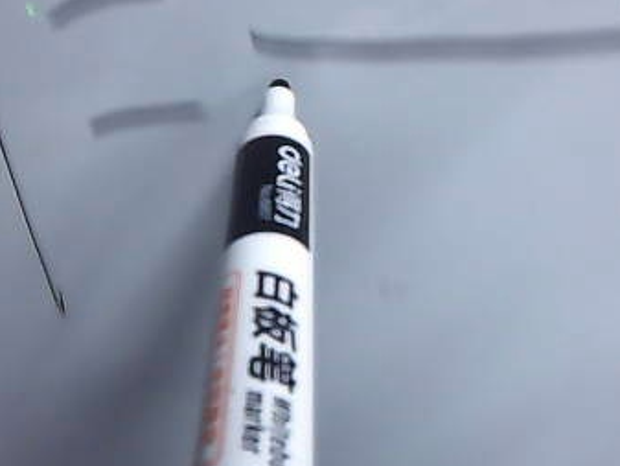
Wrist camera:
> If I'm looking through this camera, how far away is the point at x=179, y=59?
Its depth is about 0.193 meters.
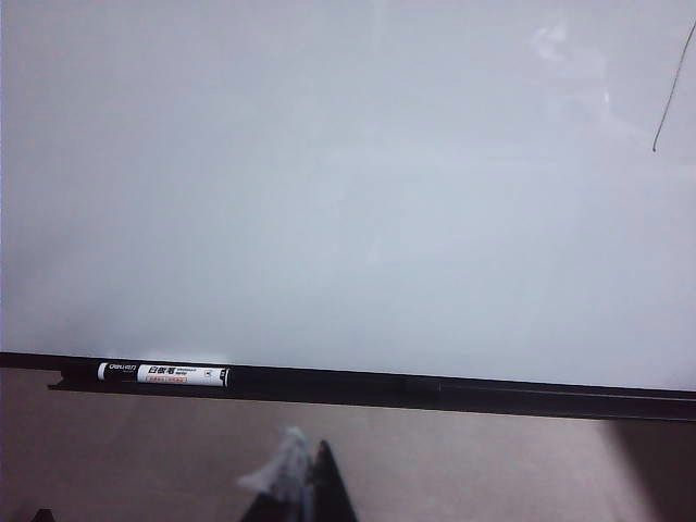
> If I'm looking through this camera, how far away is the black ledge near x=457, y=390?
Its depth is about 0.456 meters.
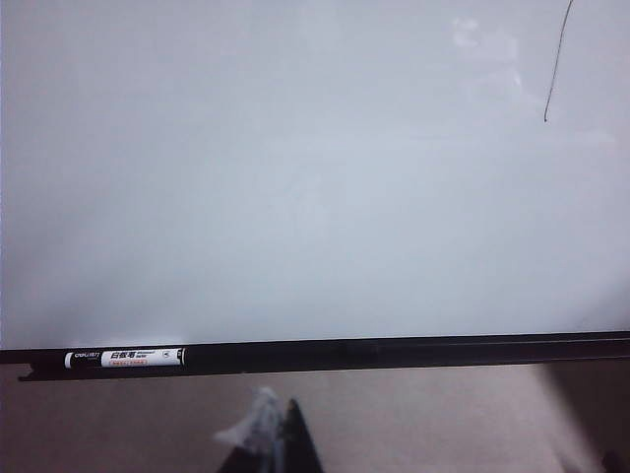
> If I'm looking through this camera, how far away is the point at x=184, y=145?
Its depth is about 0.363 meters.
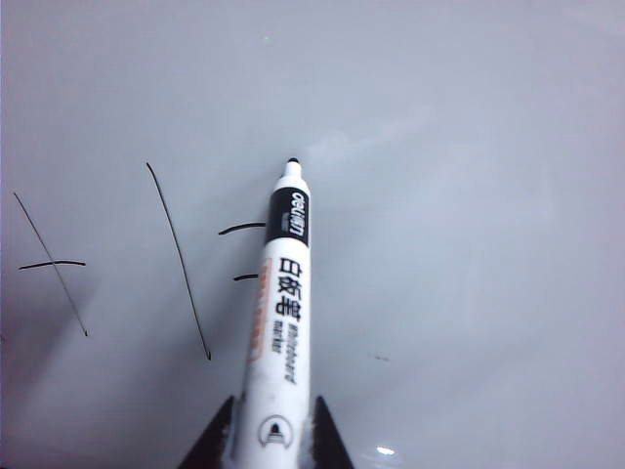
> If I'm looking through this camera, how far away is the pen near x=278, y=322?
Its depth is about 0.107 meters.
